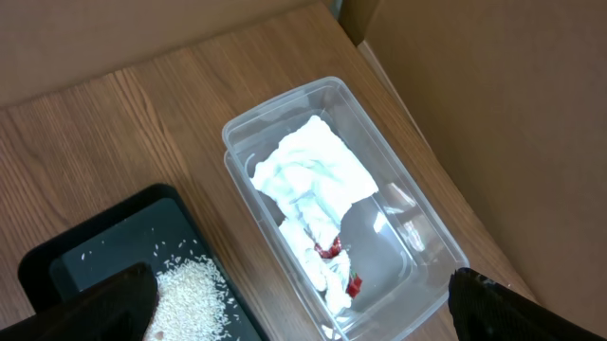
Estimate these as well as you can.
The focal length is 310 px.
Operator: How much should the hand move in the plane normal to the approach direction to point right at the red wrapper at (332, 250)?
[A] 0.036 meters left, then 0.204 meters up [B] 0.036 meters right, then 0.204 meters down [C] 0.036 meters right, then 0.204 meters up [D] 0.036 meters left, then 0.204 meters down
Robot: [B]
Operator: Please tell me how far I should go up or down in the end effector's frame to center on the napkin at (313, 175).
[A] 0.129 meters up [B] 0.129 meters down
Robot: [B]
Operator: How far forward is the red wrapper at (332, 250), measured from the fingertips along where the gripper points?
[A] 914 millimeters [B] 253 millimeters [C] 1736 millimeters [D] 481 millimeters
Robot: [B]
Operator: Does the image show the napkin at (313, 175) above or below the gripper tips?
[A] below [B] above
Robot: [B]
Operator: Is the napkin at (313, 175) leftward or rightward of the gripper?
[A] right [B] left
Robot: [A]
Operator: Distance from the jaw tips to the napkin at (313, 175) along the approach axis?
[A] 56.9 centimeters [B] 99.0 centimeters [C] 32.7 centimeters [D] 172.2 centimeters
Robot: [C]
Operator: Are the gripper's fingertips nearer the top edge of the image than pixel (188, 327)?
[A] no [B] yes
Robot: [B]
